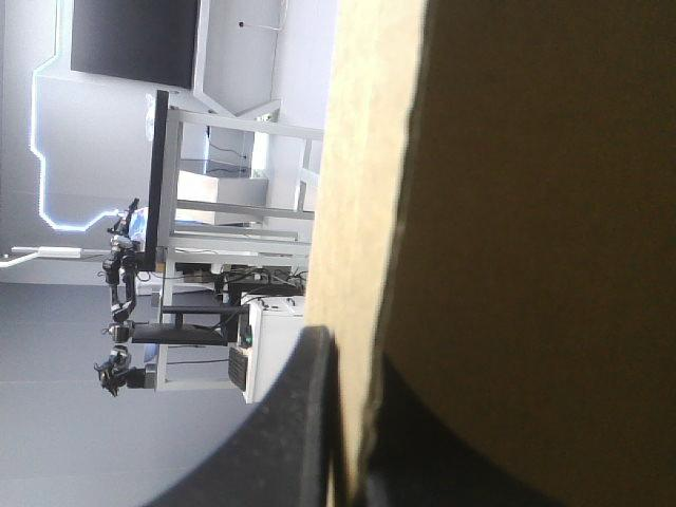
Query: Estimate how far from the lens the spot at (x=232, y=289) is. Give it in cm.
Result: The camera is 186.0 cm from the spot at (x=232, y=289).
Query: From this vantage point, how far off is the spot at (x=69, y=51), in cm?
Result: Around 261.8 cm.
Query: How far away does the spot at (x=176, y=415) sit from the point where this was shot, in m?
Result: Roughly 2.233 m.
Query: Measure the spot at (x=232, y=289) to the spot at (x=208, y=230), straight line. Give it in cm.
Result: 22.8 cm or so.
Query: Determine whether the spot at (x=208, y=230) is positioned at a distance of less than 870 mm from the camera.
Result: No.
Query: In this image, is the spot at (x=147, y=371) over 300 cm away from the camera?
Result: No.
